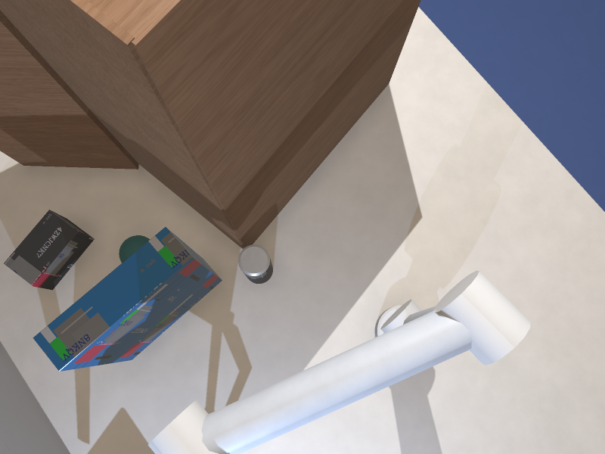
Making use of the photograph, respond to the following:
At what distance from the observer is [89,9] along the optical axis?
0.921ft

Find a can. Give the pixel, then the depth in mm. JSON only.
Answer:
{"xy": [255, 263], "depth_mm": 816}

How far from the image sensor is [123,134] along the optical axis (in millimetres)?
705

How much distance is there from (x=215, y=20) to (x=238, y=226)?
46.0 cm

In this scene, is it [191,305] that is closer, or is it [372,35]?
[372,35]

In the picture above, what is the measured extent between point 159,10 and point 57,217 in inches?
28.05

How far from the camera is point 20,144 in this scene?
86.5cm

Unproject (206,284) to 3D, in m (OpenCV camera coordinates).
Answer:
(-0.168, 0.102, 0.869)

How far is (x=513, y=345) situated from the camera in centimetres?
53.2

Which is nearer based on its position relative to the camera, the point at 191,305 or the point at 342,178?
the point at 191,305

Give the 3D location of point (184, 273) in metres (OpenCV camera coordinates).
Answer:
(-0.166, 0.065, 0.695)

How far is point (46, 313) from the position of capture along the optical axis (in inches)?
36.34

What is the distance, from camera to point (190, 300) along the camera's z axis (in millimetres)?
876

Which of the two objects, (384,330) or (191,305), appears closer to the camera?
(384,330)

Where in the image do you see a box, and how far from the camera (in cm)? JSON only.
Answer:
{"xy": [129, 306], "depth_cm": 64.3}

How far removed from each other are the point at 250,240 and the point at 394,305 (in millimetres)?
298

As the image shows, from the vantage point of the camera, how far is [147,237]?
0.957m

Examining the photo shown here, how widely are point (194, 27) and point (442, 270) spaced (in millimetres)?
755

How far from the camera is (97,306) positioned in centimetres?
64.2
